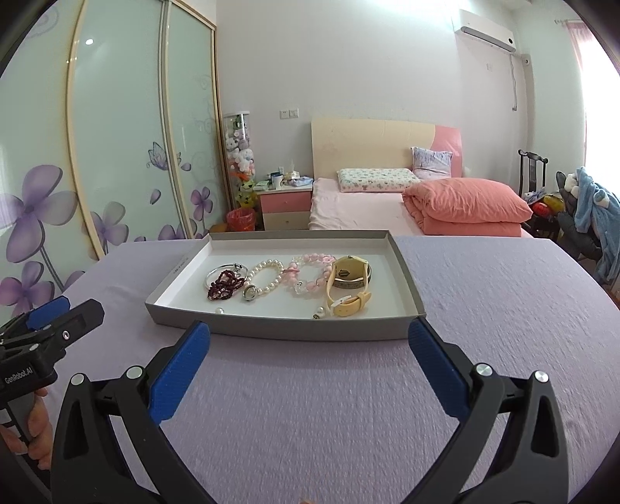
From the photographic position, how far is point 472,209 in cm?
95.9

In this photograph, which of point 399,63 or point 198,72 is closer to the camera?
point 198,72

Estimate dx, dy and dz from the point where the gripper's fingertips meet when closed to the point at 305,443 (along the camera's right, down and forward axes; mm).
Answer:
(-4, 110, 11)

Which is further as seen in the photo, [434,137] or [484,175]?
[484,175]

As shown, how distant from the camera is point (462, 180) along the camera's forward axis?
110.9 centimetres

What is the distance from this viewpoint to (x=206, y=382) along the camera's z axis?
19.1cm

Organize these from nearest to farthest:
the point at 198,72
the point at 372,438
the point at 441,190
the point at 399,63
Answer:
1. the point at 372,438
2. the point at 441,190
3. the point at 198,72
4. the point at 399,63

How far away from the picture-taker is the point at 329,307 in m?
0.264

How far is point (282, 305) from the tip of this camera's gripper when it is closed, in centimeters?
16.5

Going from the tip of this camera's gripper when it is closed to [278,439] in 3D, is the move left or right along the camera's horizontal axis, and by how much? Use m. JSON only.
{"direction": "left", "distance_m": 0.026}

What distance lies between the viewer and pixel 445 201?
0.999m

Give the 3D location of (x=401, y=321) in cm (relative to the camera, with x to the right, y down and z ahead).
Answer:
(8.8, 6.7, 21.0)

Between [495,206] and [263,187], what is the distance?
1.731 metres

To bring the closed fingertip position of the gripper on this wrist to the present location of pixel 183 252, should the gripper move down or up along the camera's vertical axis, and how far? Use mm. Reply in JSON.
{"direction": "up", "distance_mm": 35}

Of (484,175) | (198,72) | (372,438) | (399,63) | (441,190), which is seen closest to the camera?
(372,438)

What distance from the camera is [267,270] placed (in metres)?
0.356

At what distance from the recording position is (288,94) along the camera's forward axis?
184.1 centimetres

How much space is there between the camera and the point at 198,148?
1.662 metres

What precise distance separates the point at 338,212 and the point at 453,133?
159.0 centimetres

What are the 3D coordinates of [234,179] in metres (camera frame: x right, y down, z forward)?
(-0.689, -0.661, 2.049)

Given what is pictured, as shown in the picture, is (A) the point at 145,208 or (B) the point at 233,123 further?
(B) the point at 233,123

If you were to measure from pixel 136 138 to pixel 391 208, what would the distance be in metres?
1.614

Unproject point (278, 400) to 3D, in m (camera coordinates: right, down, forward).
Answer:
(-0.026, 0.128, 0.177)

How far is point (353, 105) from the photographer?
186.0cm

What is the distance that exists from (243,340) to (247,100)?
2292 mm

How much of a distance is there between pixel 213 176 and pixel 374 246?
1.973 meters

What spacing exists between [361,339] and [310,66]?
2311mm
